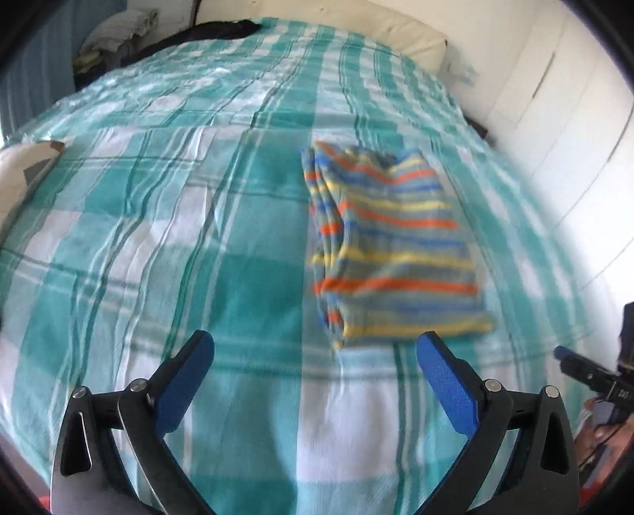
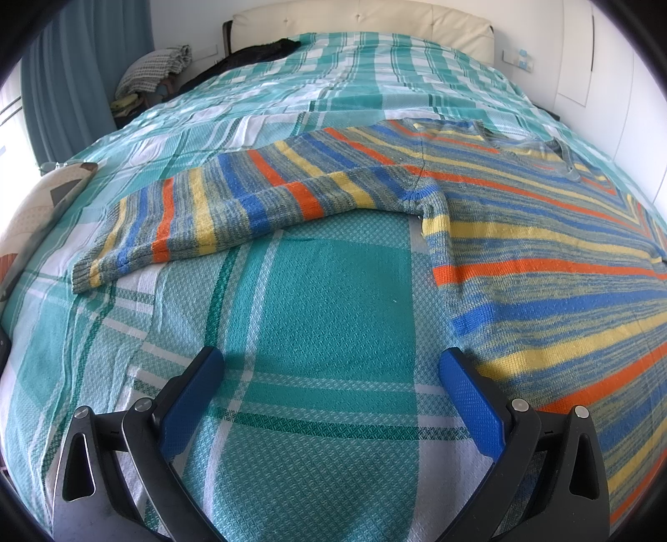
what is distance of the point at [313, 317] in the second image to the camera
108 mm

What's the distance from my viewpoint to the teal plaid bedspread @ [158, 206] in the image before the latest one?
224 mm

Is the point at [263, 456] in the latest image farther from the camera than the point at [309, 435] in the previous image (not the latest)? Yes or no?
no

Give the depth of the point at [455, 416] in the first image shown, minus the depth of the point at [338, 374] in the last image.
-31 mm

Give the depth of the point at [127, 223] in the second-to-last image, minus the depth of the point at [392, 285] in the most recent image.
88 mm

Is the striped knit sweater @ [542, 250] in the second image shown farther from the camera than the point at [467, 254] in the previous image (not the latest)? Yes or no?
no

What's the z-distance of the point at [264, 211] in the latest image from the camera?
134 mm

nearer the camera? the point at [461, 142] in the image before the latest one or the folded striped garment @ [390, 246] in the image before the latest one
the folded striped garment @ [390, 246] in the image before the latest one

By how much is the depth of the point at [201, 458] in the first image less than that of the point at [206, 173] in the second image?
59 mm

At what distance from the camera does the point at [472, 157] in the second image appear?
187 mm

